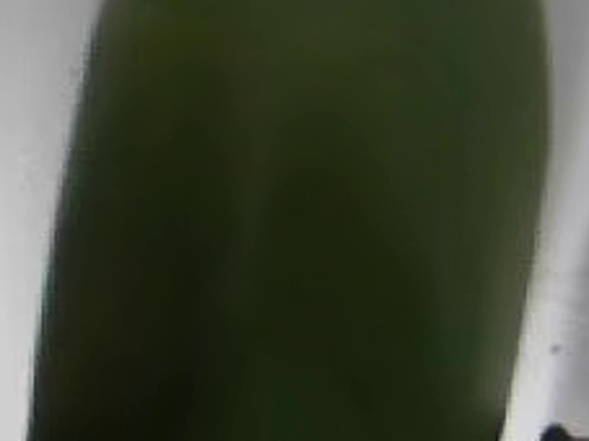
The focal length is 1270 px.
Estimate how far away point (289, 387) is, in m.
0.098
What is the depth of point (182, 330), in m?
0.099
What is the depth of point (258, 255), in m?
0.097
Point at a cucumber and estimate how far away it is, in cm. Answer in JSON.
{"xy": [294, 260], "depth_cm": 9.7}
